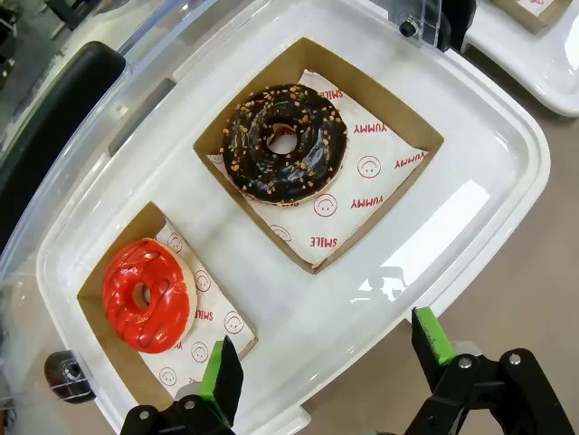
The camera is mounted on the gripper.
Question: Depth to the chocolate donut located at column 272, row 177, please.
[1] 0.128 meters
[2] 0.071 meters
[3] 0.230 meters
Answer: [3]

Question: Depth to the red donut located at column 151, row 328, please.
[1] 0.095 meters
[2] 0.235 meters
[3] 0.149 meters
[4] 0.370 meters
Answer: [2]

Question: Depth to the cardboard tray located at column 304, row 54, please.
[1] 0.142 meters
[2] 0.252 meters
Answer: [2]

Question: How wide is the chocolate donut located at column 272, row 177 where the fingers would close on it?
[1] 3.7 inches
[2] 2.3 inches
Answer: [1]

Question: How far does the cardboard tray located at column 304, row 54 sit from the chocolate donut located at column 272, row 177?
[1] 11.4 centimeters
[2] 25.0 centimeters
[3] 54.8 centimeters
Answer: [1]

